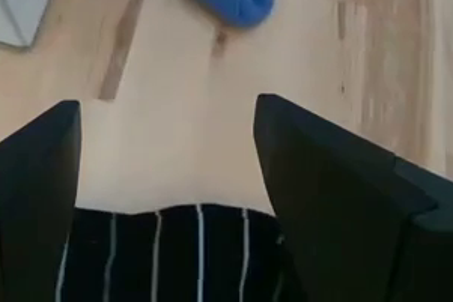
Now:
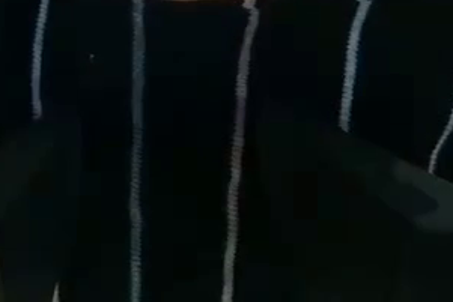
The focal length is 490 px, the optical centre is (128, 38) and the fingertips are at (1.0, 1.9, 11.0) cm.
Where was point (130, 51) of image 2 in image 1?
[109, 239]
